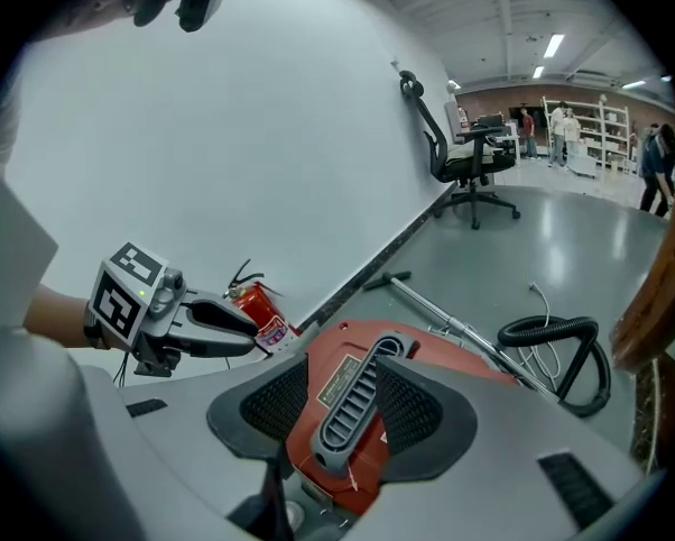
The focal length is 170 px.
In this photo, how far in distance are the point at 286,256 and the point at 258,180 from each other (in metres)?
0.299

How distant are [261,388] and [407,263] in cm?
102.0

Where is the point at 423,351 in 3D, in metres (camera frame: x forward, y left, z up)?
(0.156, -0.090, -0.085)

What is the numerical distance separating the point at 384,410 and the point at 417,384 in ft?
0.159

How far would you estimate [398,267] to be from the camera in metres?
0.967

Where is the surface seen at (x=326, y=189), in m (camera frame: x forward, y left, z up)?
(0.692, 0.046, 0.353)

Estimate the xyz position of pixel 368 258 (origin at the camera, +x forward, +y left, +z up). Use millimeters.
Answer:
(946, -174, 67)

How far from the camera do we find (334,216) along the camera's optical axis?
0.748 metres

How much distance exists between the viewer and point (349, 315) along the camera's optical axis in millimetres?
806

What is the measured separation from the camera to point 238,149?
0.446 metres

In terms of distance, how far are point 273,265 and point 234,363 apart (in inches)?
17.18

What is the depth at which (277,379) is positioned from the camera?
0.254ft

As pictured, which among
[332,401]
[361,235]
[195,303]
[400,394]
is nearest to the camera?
[400,394]

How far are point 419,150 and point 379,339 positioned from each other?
1483mm

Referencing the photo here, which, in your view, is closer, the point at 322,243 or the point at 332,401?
the point at 332,401

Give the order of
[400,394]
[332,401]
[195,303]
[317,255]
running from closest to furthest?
1. [400,394]
2. [332,401]
3. [195,303]
4. [317,255]

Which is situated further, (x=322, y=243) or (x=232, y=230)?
(x=322, y=243)

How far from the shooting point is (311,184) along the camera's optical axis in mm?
645

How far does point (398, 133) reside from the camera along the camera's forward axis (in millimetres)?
896

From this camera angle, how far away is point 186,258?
1.400 feet

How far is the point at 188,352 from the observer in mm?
143

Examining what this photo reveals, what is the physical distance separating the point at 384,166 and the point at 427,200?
63.7cm

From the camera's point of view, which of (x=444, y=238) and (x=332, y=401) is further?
(x=444, y=238)
